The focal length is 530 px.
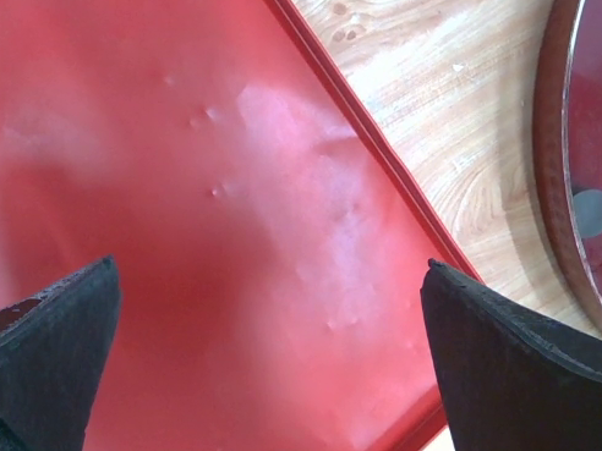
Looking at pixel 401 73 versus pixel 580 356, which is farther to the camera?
pixel 401 73

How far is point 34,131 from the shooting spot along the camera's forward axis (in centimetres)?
17.9

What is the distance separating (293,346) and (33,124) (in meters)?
0.130

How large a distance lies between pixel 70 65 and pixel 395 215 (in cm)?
14.0

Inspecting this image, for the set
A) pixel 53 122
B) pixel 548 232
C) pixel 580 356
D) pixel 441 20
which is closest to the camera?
pixel 580 356

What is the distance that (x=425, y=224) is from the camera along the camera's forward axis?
0.756ft

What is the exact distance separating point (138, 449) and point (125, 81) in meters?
0.139

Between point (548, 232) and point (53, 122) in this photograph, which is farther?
point (548, 232)

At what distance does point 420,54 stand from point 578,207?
0.312ft

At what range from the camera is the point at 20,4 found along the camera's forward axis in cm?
17.3

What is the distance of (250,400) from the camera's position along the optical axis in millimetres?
215

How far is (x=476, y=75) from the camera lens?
9.18 inches

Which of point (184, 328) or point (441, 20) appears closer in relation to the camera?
point (184, 328)

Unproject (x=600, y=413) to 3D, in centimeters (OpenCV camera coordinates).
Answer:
(4.0, 2.5, 7.2)

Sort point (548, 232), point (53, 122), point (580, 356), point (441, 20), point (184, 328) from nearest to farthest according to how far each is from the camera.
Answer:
1. point (580, 356)
2. point (53, 122)
3. point (184, 328)
4. point (441, 20)
5. point (548, 232)

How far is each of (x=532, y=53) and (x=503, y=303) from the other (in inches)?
6.72

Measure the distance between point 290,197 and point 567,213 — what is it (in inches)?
4.65

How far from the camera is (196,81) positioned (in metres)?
0.194

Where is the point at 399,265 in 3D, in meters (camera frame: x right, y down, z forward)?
(0.042, 0.017, 0.230)

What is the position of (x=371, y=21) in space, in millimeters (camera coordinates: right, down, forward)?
(29, -84, 215)

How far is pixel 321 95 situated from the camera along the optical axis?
211mm

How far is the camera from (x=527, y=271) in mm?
253

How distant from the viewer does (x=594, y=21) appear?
24.6cm
